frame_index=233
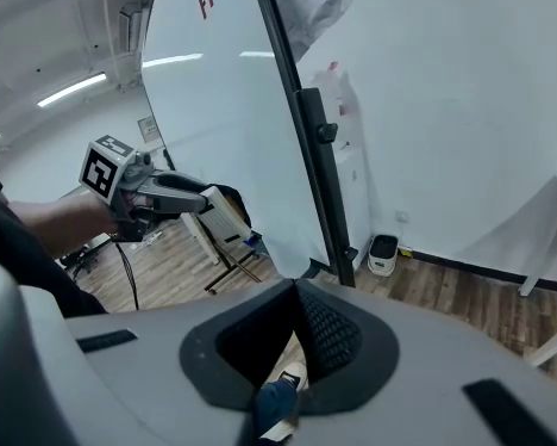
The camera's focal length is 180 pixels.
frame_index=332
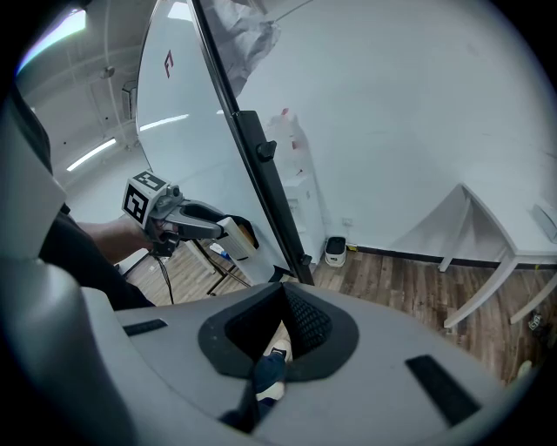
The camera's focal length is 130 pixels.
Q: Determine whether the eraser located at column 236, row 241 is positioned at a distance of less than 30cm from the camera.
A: yes
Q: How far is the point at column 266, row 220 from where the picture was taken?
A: Estimated at 24.1cm.
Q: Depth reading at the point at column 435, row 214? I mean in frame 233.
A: Its depth is about 87.7cm.
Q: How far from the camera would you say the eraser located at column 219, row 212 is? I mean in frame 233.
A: About 27.7cm from the camera.
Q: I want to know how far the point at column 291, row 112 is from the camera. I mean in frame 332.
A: The point at column 291, row 112 sits about 83.6cm away.
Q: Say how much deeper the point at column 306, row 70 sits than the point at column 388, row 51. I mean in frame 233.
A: The gap is 33.5cm.
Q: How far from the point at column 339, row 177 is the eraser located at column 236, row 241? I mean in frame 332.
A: Around 97.2cm, point to point.
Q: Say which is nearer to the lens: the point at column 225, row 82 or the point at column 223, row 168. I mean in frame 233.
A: Looks like the point at column 225, row 82.
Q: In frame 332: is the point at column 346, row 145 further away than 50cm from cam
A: yes
